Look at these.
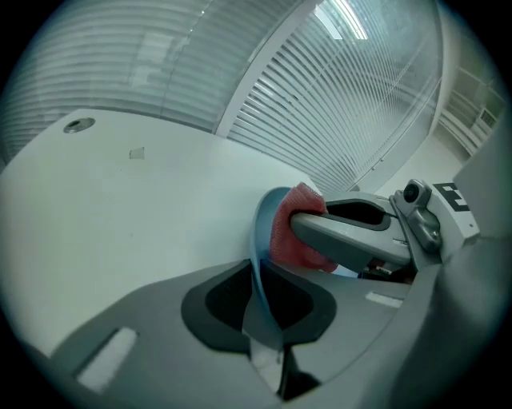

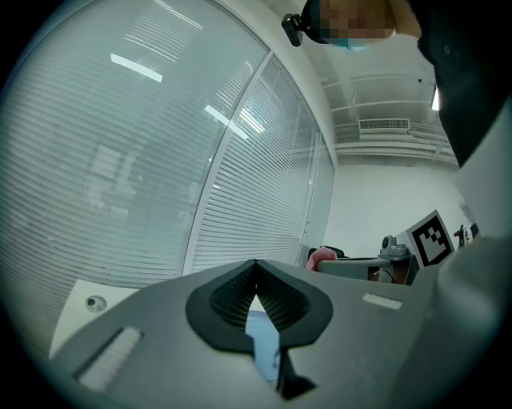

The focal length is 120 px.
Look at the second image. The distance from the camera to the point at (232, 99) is 18.0 inches.
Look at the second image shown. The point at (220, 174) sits 18.9 inches from the camera.
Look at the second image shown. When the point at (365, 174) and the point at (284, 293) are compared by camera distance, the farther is the point at (365, 174).
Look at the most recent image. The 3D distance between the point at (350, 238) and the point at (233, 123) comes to 92.6 inches.
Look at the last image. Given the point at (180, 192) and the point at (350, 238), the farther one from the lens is the point at (350, 238).
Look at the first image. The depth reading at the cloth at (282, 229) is 4.4 inches.
